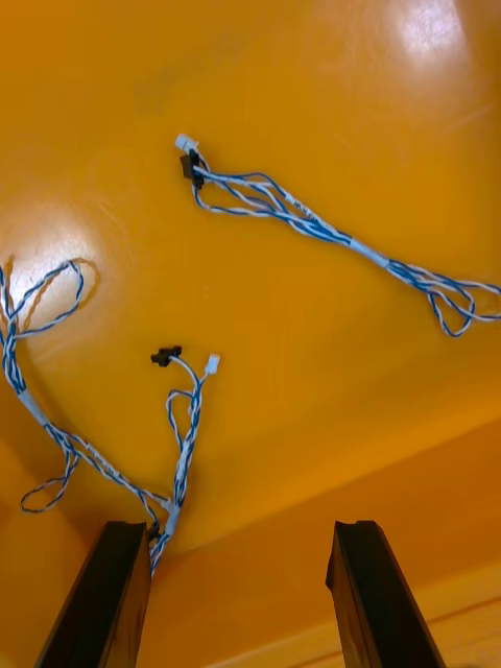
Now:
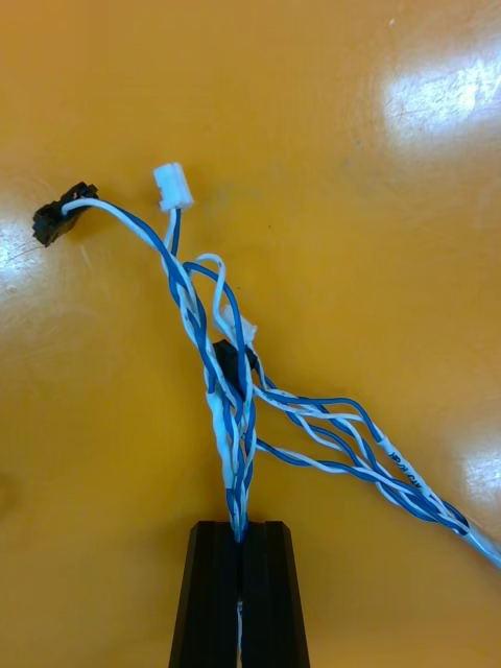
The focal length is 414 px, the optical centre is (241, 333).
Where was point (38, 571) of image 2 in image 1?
[118, 320]
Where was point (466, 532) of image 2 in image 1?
[351, 243]
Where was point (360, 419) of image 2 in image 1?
[270, 184]
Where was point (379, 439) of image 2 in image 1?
[284, 195]
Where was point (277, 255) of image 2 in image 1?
[202, 99]
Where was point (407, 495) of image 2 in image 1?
[310, 226]
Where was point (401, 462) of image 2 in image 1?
[302, 207]
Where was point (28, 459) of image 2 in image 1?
[101, 250]
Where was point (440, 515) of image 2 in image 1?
[332, 234]
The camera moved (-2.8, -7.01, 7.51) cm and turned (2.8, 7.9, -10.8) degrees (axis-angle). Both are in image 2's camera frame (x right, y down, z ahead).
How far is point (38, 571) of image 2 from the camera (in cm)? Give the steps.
Match in image 1: (118, 320)
Lens distortion: small
Corrected for the turn = (118, 320) rotated by (-2.8, -7.9, 10.8) degrees = (56, 310)
Shift in y = 310 - 571 = -261 px
Pixels from centre = 310 - 333 = -23 px
Depth = (focal length · move down - pixels from centre · move ahead) / shift = (414 · (-7.01) - (-23) · 7.51) / (-261) = (-2902.14 - (-172.73)) / (-261) = -2729.41 / (-261) = 10.5 cm
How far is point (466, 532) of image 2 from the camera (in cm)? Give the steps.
Match in image 1: (351, 243)
Lens distortion: small
Corrected for the turn = (351, 243) rotated by (-2.8, -7.9, 10.8) degrees = (304, 282)
Shift in y = 282 - 532 = -250 px
Pixels from centre = 282 - 333 = -51 px
Depth = (focal length · move down - pixels from centre · move ahead) / shift = (414 · (-7.01) - (-51) · 7.51) / (-250) = (-2902.14 - (-383.01)) / (-250) = -2519.13 / (-250) = 10.1 cm
